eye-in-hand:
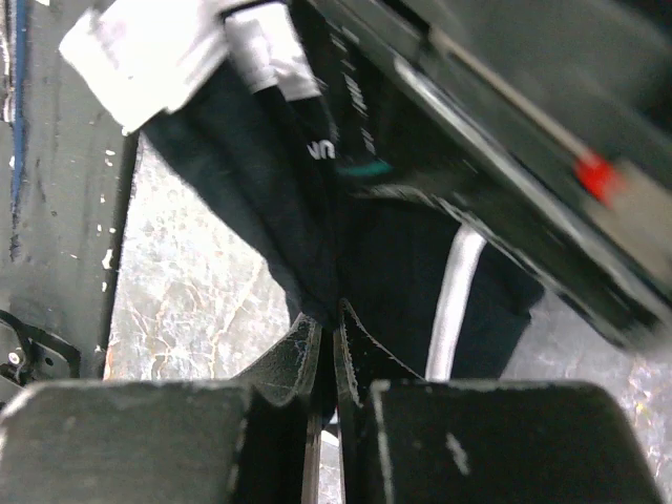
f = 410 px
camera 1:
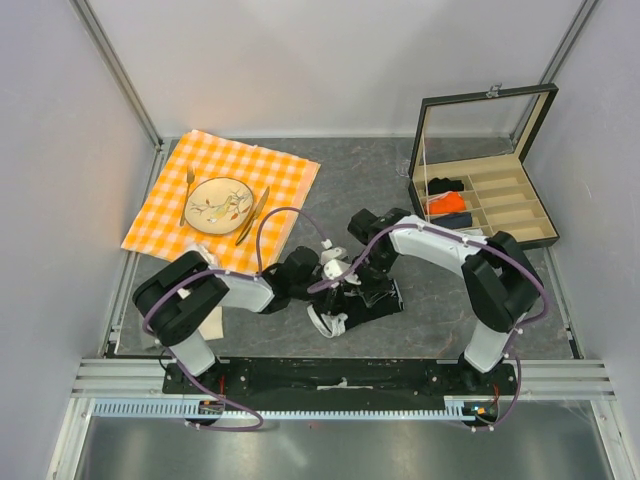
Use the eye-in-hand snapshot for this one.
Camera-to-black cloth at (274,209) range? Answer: Approximately 11.2 centimeters
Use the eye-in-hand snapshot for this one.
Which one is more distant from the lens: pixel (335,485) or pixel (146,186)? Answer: Pixel (335,485)
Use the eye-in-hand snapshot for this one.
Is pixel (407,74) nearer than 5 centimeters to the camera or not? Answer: Nope
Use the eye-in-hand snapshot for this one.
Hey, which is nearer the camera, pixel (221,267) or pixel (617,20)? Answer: Pixel (617,20)
